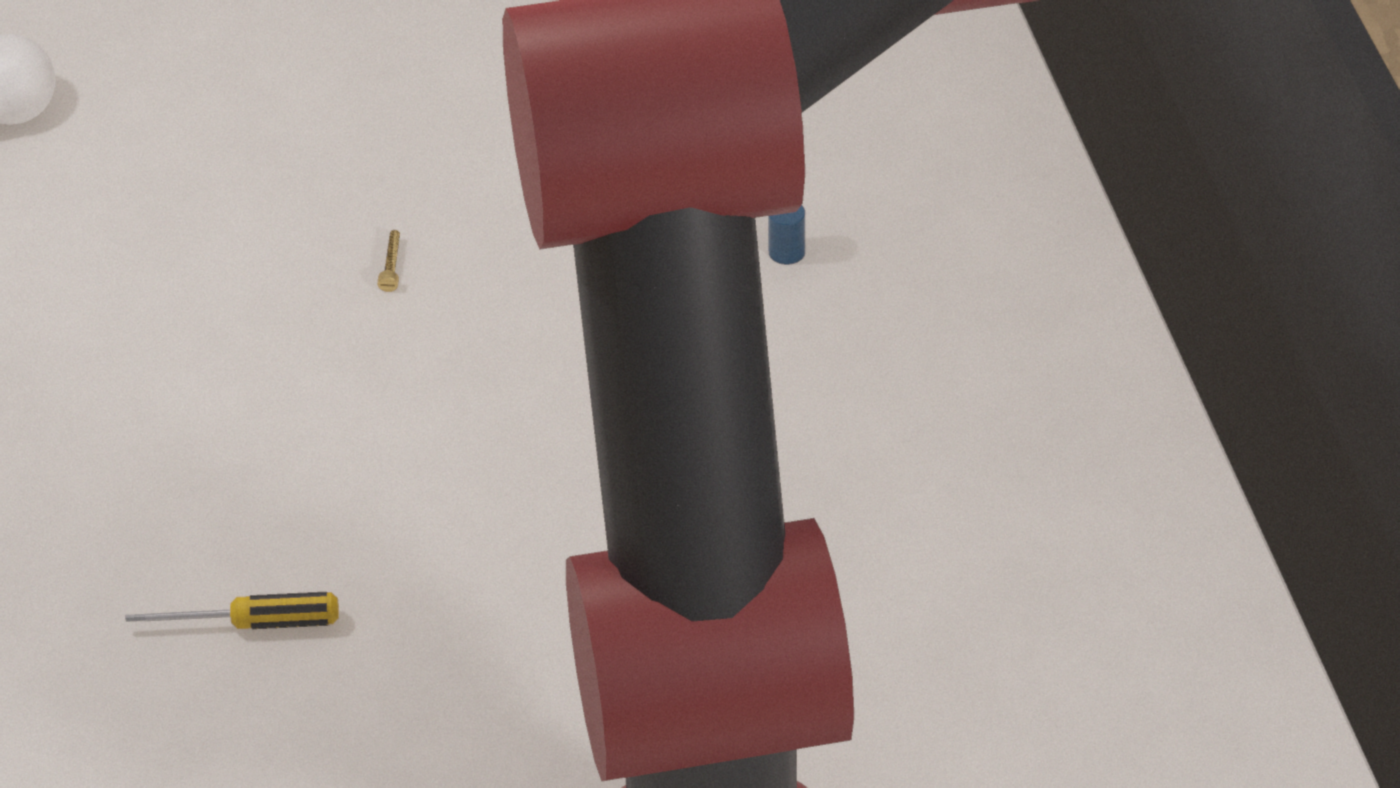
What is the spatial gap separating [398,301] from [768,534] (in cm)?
51.8

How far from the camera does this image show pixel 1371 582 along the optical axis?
223.6cm

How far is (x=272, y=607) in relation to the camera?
204.0 centimetres

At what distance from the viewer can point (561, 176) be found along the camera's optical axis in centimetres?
165.2

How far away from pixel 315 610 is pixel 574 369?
221 mm

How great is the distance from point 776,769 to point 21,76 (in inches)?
28.25

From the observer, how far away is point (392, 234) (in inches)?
88.28

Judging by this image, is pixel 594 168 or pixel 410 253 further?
pixel 410 253

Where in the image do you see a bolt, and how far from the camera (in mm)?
(389, 273), 2216 mm

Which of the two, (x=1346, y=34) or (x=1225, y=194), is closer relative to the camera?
(x=1346, y=34)

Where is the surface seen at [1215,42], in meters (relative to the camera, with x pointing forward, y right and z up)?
(2.342, 0.294, 0.200)

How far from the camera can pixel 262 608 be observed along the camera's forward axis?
2.04 metres

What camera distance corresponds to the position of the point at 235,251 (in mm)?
2247

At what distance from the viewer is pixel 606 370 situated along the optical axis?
5.634ft

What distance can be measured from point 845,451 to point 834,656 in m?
0.39

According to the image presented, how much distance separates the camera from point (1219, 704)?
2.01 metres

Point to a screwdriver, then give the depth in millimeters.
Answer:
(264, 611), 2040 millimeters

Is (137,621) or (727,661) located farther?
(137,621)

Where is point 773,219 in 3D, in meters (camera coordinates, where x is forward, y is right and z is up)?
(2.213, 0.040, 0.094)
